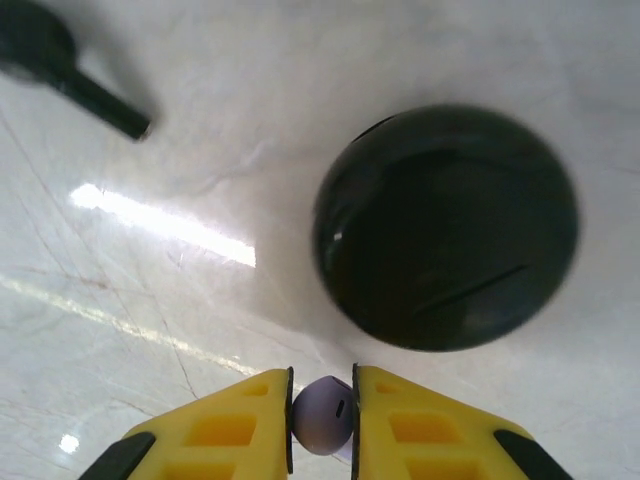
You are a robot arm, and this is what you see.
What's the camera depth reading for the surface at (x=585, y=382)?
104 millimetres
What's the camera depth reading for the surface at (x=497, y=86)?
73 millimetres
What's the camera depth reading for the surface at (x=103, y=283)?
104 millimetres
